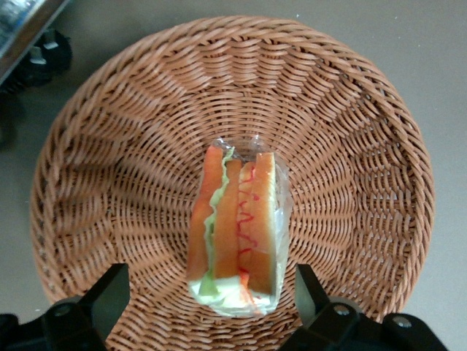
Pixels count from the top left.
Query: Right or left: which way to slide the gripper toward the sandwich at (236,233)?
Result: Right
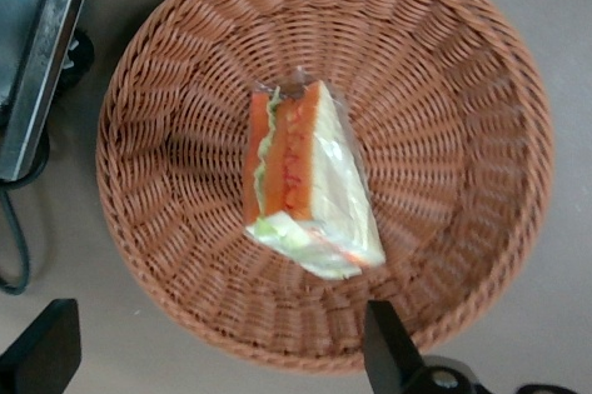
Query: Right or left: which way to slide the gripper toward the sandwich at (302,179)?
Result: Right
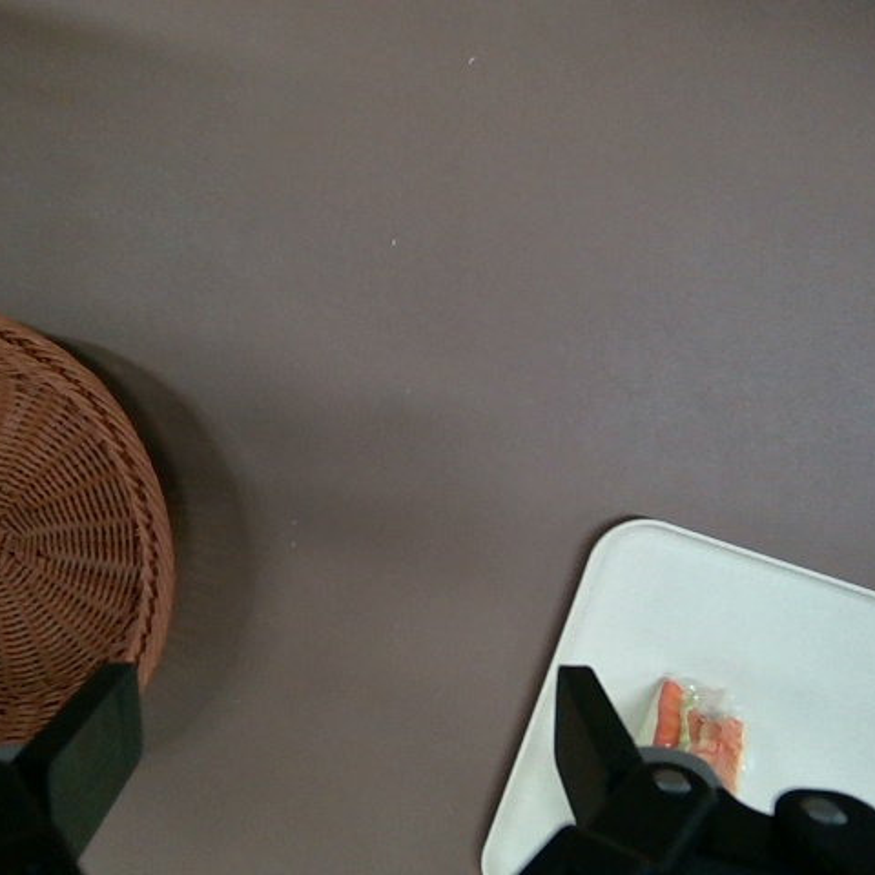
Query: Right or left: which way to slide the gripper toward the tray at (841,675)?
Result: Right
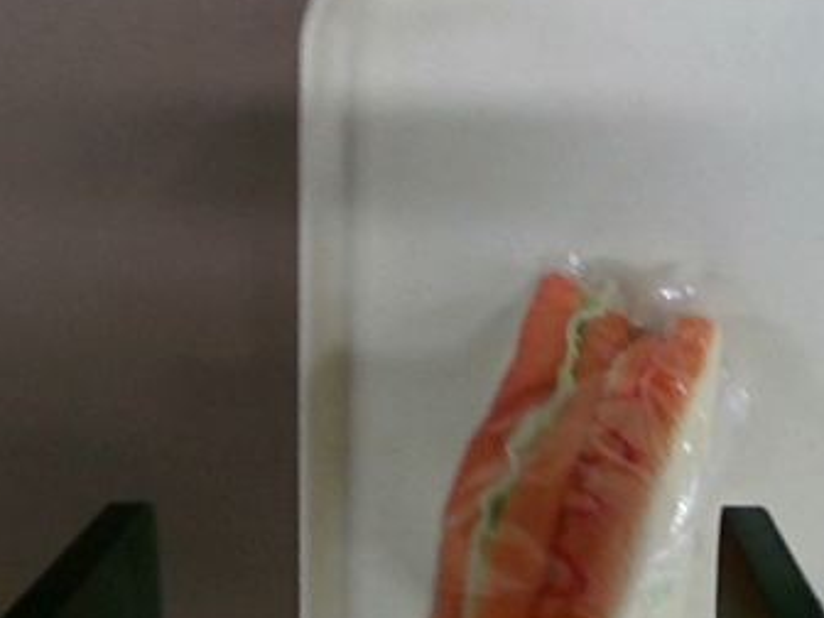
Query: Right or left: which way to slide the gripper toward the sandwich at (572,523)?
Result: Right
